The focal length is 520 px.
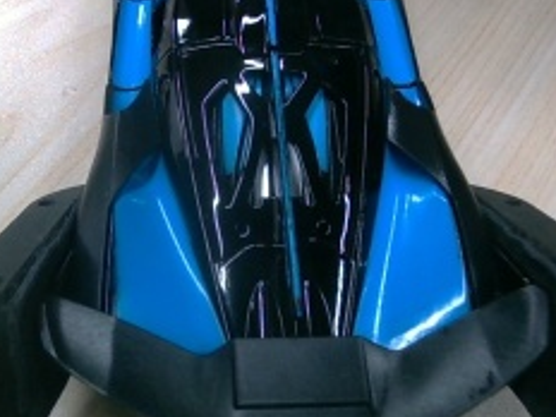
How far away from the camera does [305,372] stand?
0.205ft

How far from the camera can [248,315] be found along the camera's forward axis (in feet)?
0.23

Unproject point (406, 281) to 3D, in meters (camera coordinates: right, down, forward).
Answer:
(0.017, 0.010, 0.073)

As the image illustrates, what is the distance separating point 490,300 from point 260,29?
0.05m

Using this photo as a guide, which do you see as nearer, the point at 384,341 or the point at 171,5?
the point at 384,341

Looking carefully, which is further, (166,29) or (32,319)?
(166,29)

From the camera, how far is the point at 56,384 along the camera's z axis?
0.07 m

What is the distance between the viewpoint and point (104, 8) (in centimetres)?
13.9

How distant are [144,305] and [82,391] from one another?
0.04 meters

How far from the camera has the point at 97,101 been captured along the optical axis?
4.86 inches

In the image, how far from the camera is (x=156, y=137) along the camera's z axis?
0.267 feet

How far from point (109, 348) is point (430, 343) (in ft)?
0.12

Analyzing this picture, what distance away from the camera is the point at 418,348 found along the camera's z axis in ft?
0.21

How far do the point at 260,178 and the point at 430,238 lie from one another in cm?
2.5

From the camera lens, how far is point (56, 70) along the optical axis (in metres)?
0.13

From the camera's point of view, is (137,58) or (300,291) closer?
(300,291)

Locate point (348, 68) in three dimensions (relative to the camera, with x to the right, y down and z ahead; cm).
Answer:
(1.2, -2.4, 9.1)

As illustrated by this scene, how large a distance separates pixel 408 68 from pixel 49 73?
0.09 m

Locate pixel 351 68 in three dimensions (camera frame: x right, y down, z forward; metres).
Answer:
(0.012, -0.024, 0.091)

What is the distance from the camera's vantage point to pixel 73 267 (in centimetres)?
7.1
